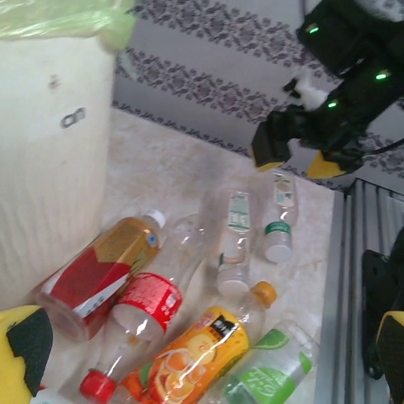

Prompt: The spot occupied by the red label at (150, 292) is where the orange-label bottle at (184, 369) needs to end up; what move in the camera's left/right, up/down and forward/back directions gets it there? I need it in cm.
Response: Left 3.9 centimeters, then up 5.8 centimeters, then forward 4.8 centimeters

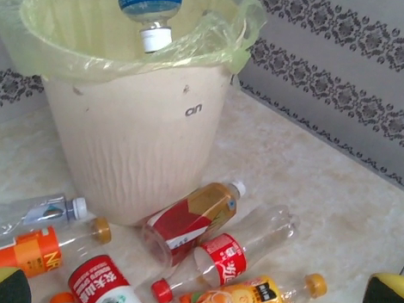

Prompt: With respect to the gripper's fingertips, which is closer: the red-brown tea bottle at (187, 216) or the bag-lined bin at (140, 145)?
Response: The bag-lined bin

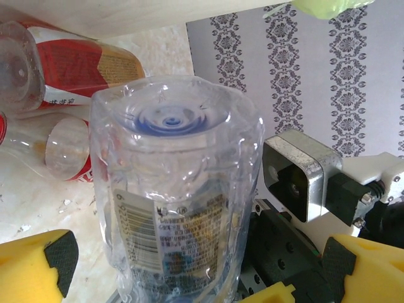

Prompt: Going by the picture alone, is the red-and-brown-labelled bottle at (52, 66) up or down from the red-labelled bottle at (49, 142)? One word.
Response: Up

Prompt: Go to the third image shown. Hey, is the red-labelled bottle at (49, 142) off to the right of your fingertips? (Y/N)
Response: N

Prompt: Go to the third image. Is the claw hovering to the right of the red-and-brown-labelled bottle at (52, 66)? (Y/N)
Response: Y

